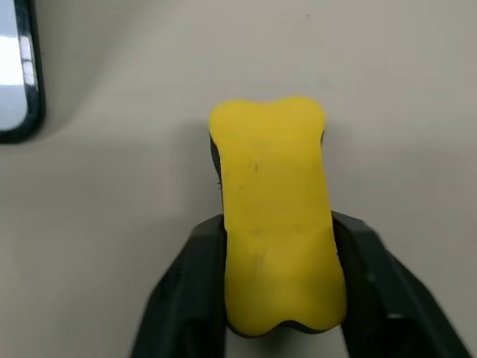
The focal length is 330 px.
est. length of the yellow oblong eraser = 2.4 in
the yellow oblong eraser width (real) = 1.1 in
